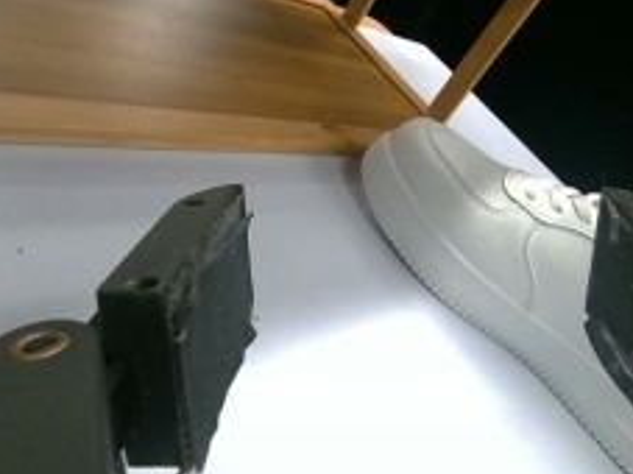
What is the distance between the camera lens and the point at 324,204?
33.4 cm

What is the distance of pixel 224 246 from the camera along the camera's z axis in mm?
97

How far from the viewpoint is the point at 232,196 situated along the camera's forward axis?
0.10 metres

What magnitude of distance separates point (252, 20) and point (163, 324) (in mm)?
420

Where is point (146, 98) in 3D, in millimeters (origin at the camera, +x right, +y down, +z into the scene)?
(-83, -69, 311)

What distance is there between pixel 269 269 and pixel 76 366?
203mm

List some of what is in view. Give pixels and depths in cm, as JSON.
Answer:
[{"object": "sneaker", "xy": [547, 283], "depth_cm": 29.5}]

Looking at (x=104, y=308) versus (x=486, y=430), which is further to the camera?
(x=486, y=430)

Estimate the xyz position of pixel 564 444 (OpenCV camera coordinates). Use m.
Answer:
(0.124, 0.104, 0.288)

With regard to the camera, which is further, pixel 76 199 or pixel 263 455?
pixel 76 199

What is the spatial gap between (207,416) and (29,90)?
226mm

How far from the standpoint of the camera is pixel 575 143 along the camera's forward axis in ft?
4.06

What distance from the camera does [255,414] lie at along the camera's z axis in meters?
0.21

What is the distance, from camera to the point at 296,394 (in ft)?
0.75

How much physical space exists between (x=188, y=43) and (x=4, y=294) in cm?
22.4

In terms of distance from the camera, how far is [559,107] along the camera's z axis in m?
1.25

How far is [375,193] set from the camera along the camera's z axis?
0.34 metres

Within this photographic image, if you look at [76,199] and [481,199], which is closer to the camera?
[76,199]
